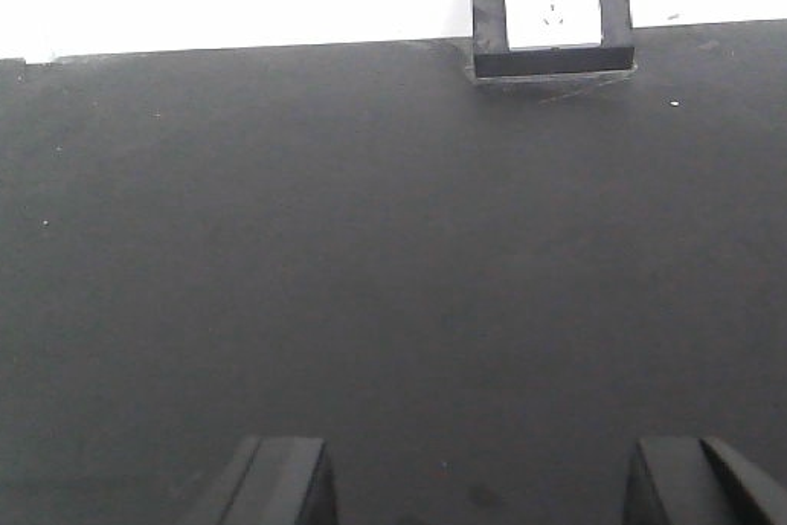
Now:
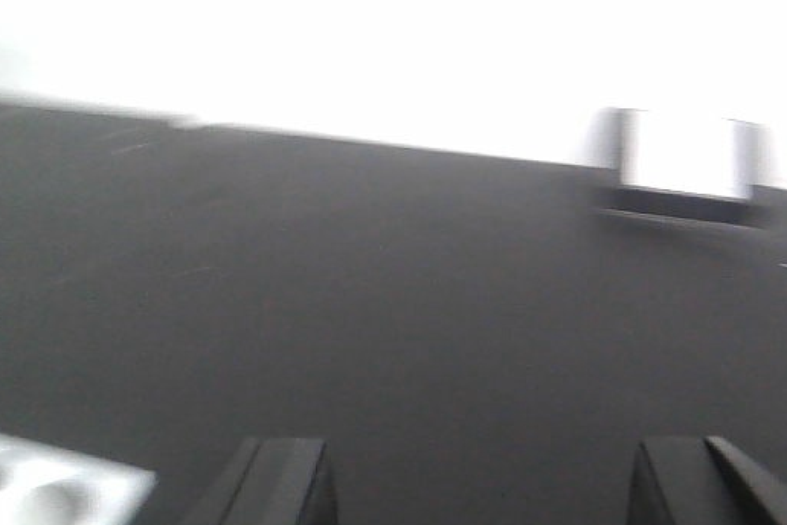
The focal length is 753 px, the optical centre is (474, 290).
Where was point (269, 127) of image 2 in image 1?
[113, 52]
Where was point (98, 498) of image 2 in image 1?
out of view
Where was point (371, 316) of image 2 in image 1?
[252, 232]
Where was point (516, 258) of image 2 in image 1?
[397, 146]
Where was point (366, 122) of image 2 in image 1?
[218, 29]
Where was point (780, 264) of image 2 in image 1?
[663, 103]
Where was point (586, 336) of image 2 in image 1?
[477, 211]
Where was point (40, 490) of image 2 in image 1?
out of view
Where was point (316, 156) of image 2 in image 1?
[169, 75]
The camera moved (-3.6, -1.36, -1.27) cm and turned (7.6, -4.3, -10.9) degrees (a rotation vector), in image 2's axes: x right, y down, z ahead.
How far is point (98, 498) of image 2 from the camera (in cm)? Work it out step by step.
Match in image 1: out of view, so can't triangulate
Depth by eye ≈ 30.8 cm
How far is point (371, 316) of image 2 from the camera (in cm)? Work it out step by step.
Match in image 1: (252, 232)
Lens distortion: small
Without the rotation = (252, 232) rotated by (-7.6, 4.3, 10.9) degrees = (318, 297)
Parallax in x = 318 − 371 = -53 px
Pixels from centre = 318 − 474 = -156 px
Depth = (focal length × move right − pixels from centre × move ahead) ÷ parallax = (753 × (-3.6) − (-156) × (-1.27)) ÷ (-53) = (-2710.8 − 198.12) ÷ (-53) = -2908.92 ÷ (-53) = 54.9 cm
